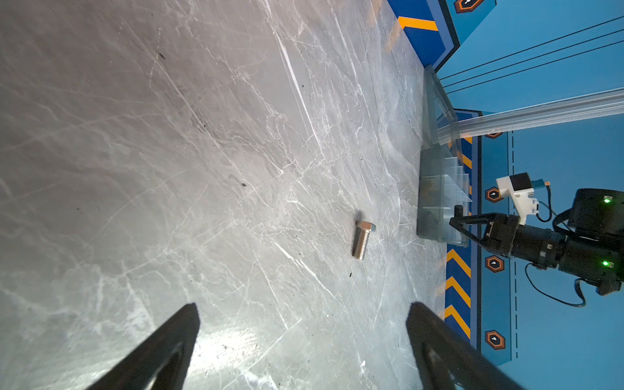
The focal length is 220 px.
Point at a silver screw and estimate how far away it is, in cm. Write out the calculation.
Position in the image: (365, 226)
Endpoints: (353, 256), (368, 222)
Apparent span = √((368 − 353)² + (256 − 222)²) = 37 px
Actual span ≈ 5.0 cm
Distance from the camera = focal length × actual span / apparent span = 220 × 5.0 / 37 = 29.7 cm
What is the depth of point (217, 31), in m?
0.179
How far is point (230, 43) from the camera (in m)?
0.186
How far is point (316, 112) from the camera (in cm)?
26.1
